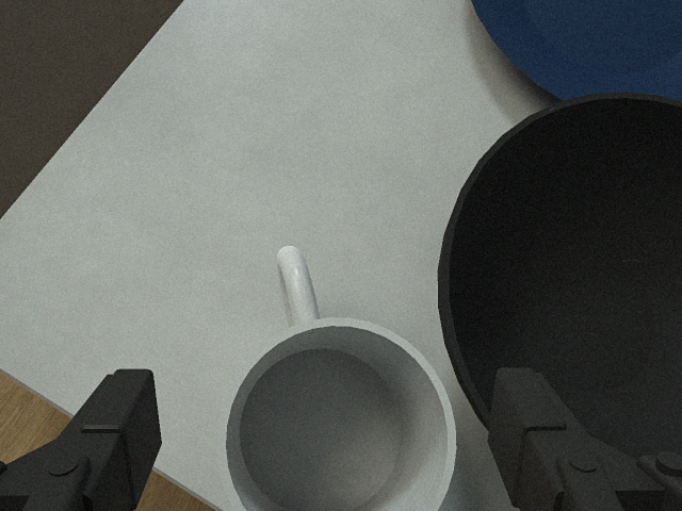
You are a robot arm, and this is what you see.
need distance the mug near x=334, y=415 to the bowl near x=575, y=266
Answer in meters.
roughly 0.146 m
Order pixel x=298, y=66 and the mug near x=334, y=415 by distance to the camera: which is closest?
Should be the mug near x=334, y=415.
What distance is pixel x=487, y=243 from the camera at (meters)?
Depth: 0.290 m.
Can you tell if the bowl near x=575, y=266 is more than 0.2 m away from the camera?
Yes.
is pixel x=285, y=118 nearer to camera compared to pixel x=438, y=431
No.
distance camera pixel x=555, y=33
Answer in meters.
Its depth is about 0.341 m.
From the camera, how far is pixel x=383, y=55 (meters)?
Depth: 0.329 m.
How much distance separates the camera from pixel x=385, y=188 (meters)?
The depth is 0.309 m.
